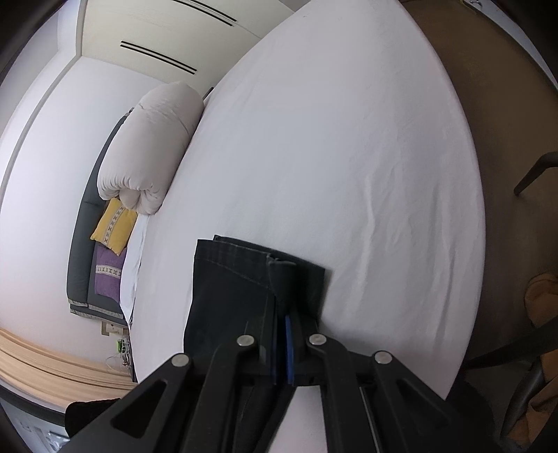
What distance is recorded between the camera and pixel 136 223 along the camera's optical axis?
1.441m

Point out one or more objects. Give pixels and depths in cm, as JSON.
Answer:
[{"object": "bed", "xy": [331, 156], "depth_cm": 18.5}]

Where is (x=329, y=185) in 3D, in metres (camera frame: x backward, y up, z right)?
(-0.179, 0.049, 0.043)

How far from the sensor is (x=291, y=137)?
0.804 ft

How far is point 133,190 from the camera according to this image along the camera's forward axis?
99.8cm

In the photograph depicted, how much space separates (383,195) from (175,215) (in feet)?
2.073

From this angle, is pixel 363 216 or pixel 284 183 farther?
pixel 284 183

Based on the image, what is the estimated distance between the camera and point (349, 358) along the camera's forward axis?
0.068 meters

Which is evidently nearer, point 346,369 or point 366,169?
point 346,369

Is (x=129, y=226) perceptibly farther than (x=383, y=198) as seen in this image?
Yes

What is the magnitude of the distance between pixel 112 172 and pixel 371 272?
1130 mm

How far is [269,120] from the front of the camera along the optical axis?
30.6 cm

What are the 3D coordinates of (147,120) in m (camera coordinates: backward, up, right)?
(-0.788, 0.594, -0.640)

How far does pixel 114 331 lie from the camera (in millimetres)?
1619

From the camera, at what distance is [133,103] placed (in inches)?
66.01

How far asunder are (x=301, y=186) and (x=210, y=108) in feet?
3.057

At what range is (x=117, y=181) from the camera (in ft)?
2.581

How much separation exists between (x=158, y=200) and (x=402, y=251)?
1.097 m
